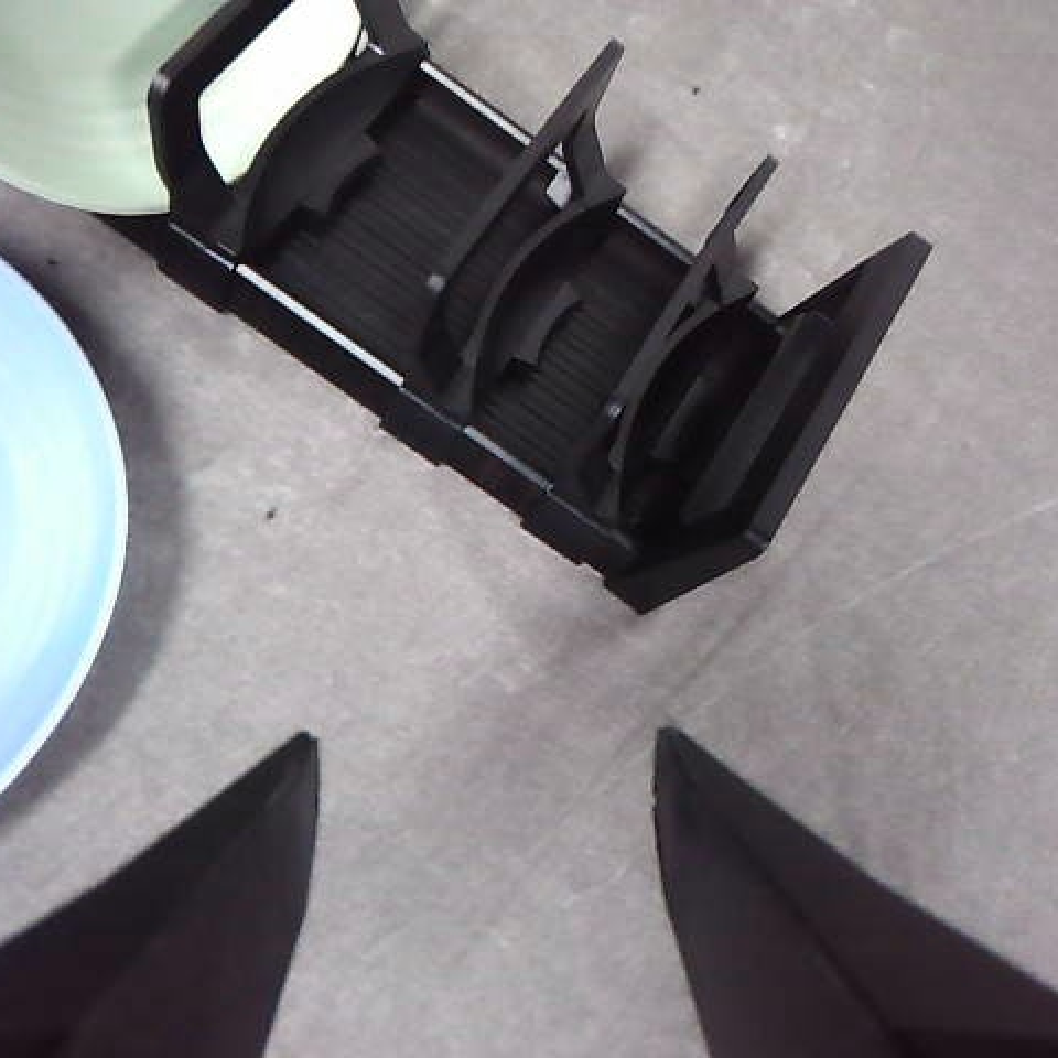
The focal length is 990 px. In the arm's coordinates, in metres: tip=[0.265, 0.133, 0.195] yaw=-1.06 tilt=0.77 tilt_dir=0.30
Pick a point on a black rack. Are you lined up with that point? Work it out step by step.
Black rack: pixel (455, 263)
Where the gripper would land, going straight down: (358, 852)
Offset right in the image ~ 0.008 m
Offset up in the image ~ 0.138 m
Image right, in the arm's axes = (cos(yaw), sin(yaw)) = (cos(-1.06), sin(-1.06)) = (0.489, -0.872)
Image up, in the arm's axes = (-sin(yaw), cos(yaw)) = (0.872, 0.489)
Move = offset right * image right + offset up * image up = 0.008 * (0.489, -0.872) + 0.138 * (0.872, 0.489) = (0.124, 0.061) m
Goal = tip + move = (0.265, 0.133) + (0.124, 0.061) = (0.389, 0.194) m
Length of the move = sqrt(0.124**2 + 0.061**2) = 0.138 m
Lined up (within 0.02 m)? 0.138 >= 0.02, so no
